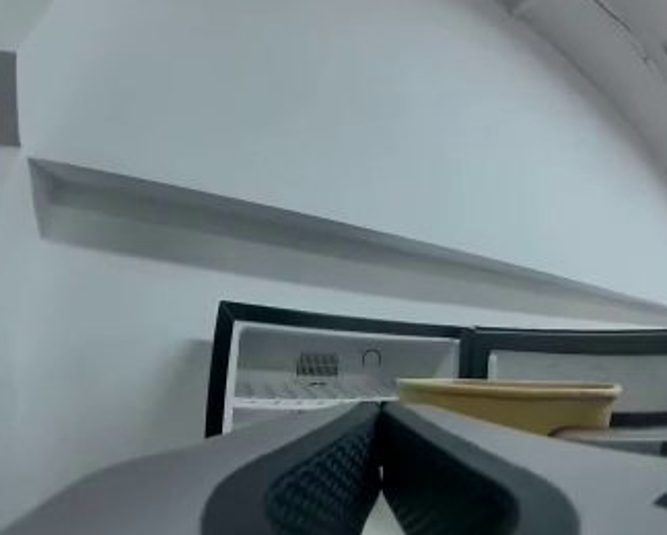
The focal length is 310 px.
Which object lies further away from the lens, point (507,278) or the fridge at pixel (328,371)?
(1) point (507,278)
(2) the fridge at pixel (328,371)
1
For this image, determine the depth of point (503,215).
(1) 0.958 m
(2) 1.769 m
1
From this vantage point, how far off is point (447,27)?
(1) 0.630 m
(2) 0.963 m
2
Estimate the true distance between point (567,91) and the fridge at pixel (328,371).
(1) 4.803 m
(2) 7.816 m
(3) 1.814 m
(4) 2.952 m
3
